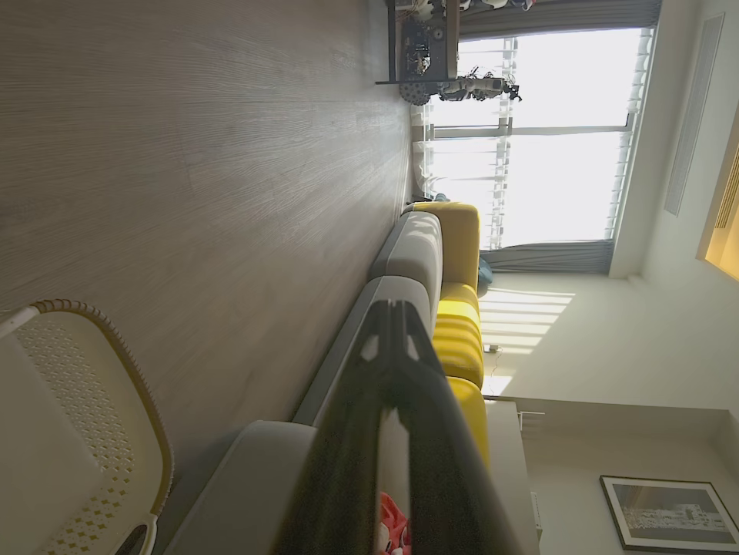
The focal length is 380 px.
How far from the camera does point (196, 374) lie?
2.512 feet

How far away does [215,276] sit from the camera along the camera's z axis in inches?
31.87

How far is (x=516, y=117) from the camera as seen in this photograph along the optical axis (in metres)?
3.603

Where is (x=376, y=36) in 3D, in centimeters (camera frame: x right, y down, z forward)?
(3.8, -141.0, 214.6)

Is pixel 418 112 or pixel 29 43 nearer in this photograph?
pixel 29 43

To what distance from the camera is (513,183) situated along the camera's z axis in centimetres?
386.2

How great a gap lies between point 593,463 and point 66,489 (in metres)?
2.660

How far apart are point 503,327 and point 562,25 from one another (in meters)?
2.724

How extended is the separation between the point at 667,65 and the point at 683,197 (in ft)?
4.087

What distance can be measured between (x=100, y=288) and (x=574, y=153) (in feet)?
13.798

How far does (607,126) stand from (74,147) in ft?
14.230

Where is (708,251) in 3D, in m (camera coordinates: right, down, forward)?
(2.930, -0.219, 2.950)

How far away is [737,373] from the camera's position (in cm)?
252.6

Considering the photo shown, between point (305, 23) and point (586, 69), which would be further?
point (586, 69)

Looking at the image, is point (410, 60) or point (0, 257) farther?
point (410, 60)

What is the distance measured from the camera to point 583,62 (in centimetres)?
332.4

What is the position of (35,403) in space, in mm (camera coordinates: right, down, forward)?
(-352, 133, 415)

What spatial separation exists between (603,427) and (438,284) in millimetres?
1508

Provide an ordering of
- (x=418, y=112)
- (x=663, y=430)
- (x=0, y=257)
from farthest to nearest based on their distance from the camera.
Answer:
(x=418, y=112), (x=663, y=430), (x=0, y=257)

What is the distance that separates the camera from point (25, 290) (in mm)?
460

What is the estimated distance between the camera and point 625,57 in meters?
3.259

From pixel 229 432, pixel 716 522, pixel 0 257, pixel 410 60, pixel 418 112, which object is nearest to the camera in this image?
pixel 0 257

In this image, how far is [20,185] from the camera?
446 mm
